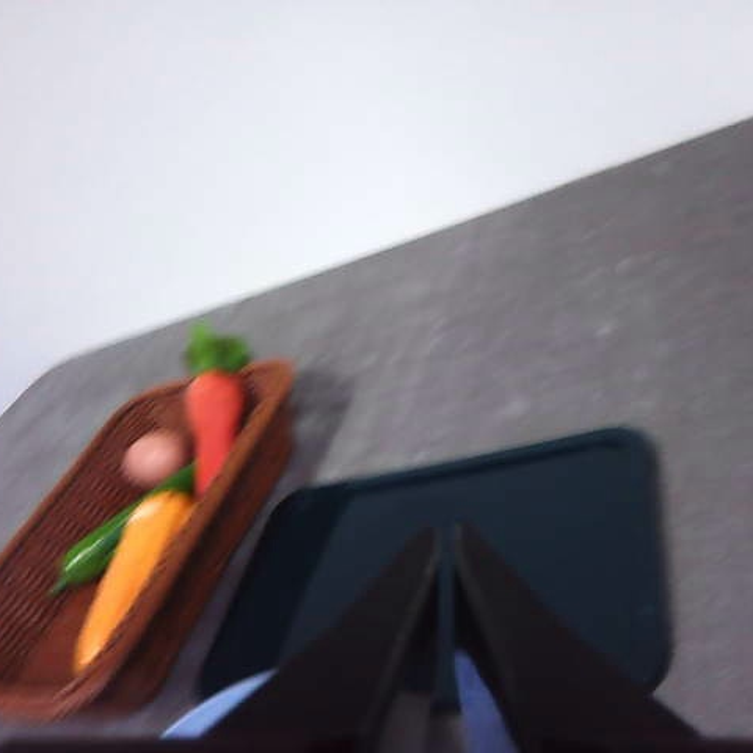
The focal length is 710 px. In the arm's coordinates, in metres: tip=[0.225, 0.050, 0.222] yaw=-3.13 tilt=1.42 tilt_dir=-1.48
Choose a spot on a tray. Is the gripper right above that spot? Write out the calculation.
Tray: pixel (556, 534)
Spot straight below the gripper: below the image
Gap right in the image ≈ -0.030 m
Gap up in the image ≈ 0.192 m
Image right, in the arm's axes = (cos(yaw), sin(yaw)) = (cos(-3.13), sin(-3.13)) = (-1.000, -0.012)
Image up, in the arm's axes = (-sin(yaw), cos(yaw)) = (0.012, -1.000)
Move = gap right × image right + gap up × image up = -0.030 × (-1.000, -0.012) + 0.192 × (0.012, -1.000) = (0.032, -0.192) m
New position = tip + move = (0.225, 0.050) + (0.032, -0.192) = (0.257, -0.142) m
Distance to move = √(0.032² + (-0.192)²) = 0.195 m
Lined up (within 0.02 m)? 0.195 ≥ 0.02, so no
